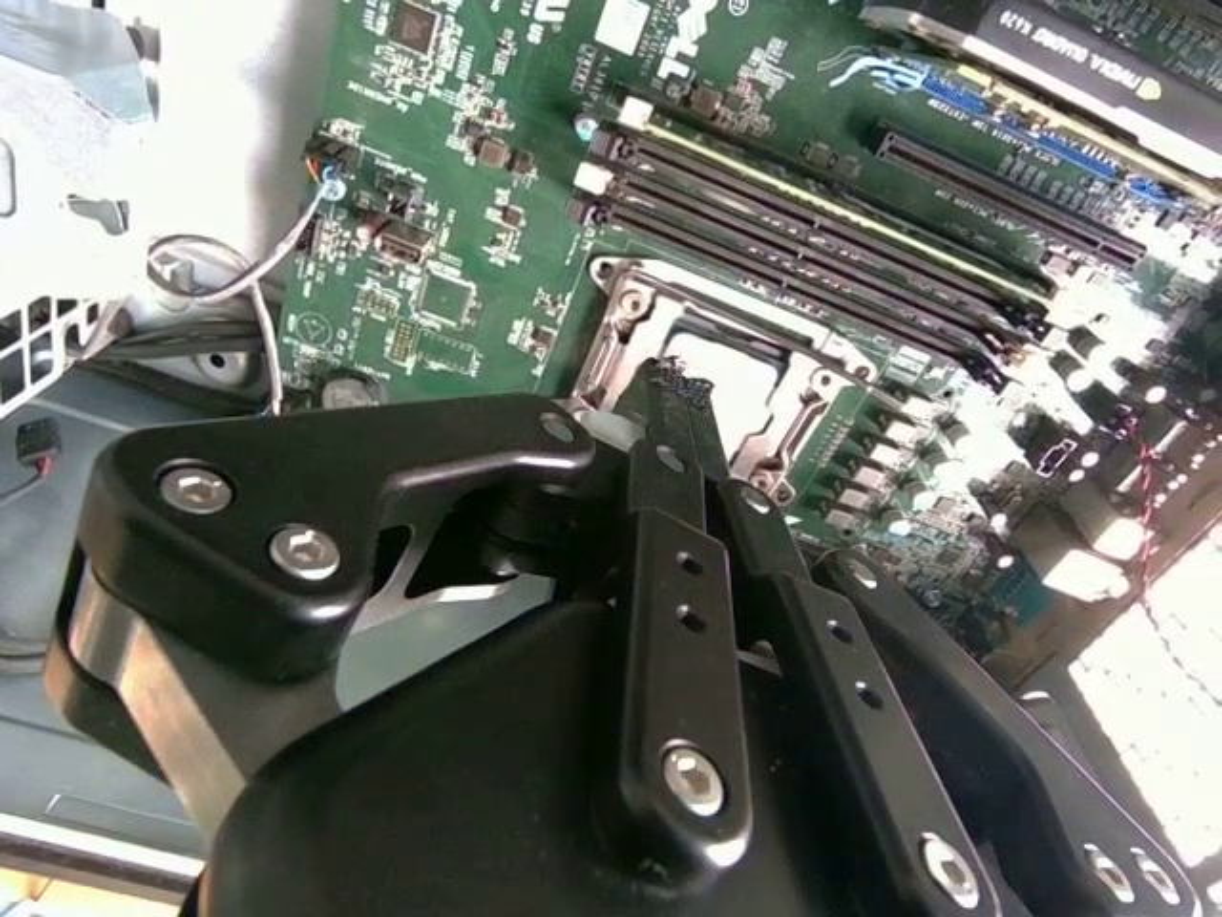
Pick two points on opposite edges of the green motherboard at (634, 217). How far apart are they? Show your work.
Real size ~ 25.2 cm
Opposite edges: (325, 99), (1058, 379)
Size in the image = sqrt((1058 - 325)**2 + (379 - 99)**2) = 785 px
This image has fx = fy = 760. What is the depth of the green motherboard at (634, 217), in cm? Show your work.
Distance from the camera = focal length * real size / size in the image = 760 * 25.2 / 785 = 24.4 cm
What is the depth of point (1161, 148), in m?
0.152
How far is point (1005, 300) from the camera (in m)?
0.238
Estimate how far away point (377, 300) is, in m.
0.253
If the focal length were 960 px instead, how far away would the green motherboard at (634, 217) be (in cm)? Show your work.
Distance from the camera = focal length * real size / size in the image = 960 * 25.2 / 785 = 30.8 cm
